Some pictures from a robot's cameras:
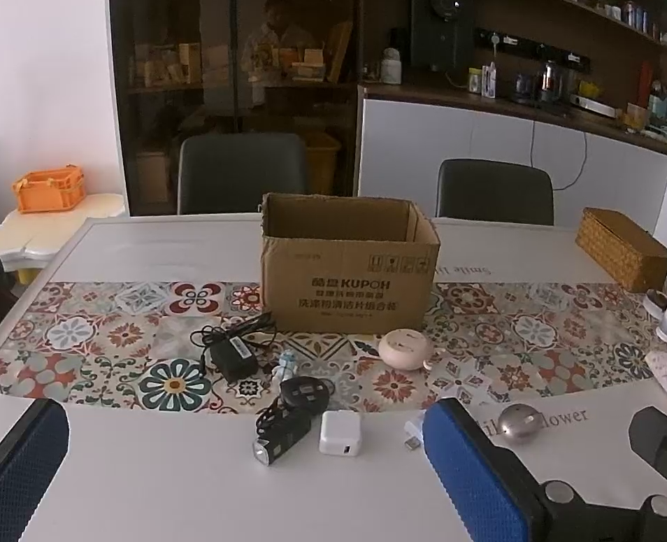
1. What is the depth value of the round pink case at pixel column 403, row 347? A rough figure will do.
549 mm.
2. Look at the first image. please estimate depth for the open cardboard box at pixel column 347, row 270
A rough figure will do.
552 mm.
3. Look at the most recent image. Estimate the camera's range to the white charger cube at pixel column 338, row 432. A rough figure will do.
427 mm.
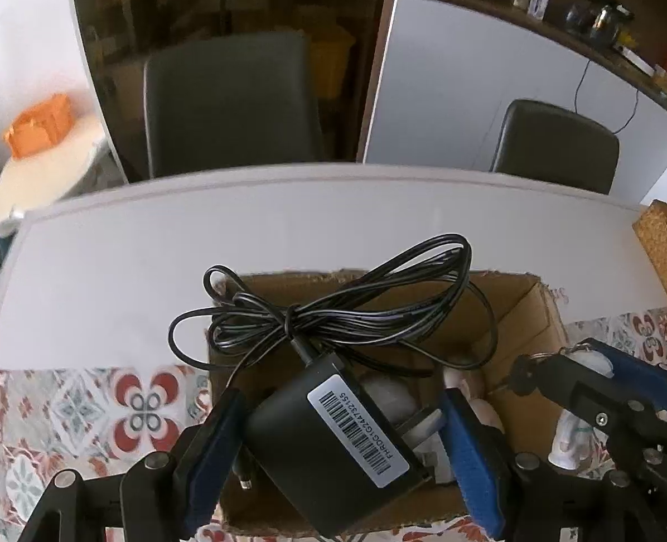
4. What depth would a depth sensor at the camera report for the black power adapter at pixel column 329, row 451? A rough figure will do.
87 mm.
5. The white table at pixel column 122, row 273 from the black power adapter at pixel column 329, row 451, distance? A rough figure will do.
398 mm.
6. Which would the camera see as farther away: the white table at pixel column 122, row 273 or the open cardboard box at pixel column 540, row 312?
The white table.
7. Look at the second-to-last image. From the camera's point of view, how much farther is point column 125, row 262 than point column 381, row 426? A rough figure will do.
268 mm.
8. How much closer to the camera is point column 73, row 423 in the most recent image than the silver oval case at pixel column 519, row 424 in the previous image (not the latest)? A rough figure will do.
186 mm.
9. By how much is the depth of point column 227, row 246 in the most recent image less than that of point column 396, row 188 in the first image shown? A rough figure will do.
1060 mm.
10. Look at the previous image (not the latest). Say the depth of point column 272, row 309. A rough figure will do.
579 mm.
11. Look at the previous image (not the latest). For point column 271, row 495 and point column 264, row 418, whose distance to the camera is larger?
Point column 264, row 418.
